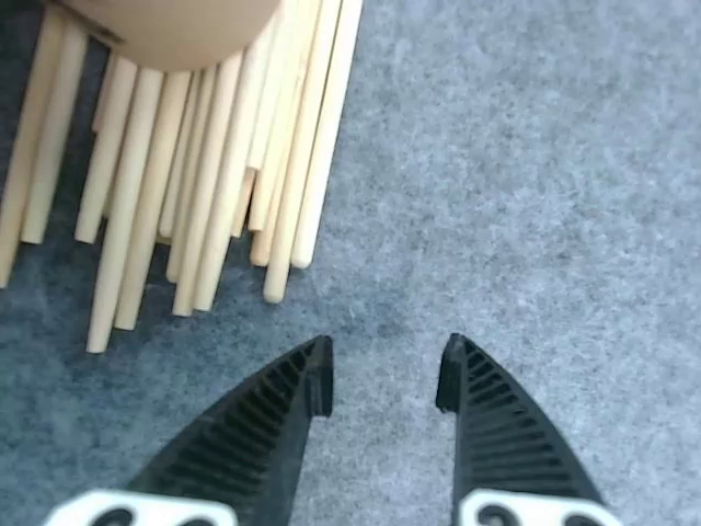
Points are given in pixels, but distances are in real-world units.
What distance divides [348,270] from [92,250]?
0.218ft

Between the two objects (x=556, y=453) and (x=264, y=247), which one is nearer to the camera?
(x=556, y=453)

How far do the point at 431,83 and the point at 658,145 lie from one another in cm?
7.1

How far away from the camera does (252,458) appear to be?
0.088 m

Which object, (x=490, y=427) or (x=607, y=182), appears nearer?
(x=490, y=427)

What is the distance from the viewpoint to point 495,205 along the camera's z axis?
0.463 ft

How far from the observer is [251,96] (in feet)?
0.413

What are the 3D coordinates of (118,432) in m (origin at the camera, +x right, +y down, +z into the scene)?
(-0.062, 0.043, 0.126)

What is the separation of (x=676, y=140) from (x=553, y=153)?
4.0 cm

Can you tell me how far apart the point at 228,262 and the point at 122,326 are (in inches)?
1.17

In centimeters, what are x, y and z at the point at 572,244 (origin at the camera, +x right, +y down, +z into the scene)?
(6.0, -0.5, 14.3)

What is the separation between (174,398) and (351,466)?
0.163 feet

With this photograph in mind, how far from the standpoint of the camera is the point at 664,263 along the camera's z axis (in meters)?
0.147

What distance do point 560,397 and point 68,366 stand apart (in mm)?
132

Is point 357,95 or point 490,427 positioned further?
point 357,95

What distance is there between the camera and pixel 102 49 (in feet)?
0.428

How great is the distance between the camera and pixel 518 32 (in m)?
0.144

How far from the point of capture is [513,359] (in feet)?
0.458

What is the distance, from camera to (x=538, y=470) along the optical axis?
0.272ft

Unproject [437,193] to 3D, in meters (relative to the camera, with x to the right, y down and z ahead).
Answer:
(0.021, -0.020, 0.139)

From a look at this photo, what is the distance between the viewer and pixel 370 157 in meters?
0.137
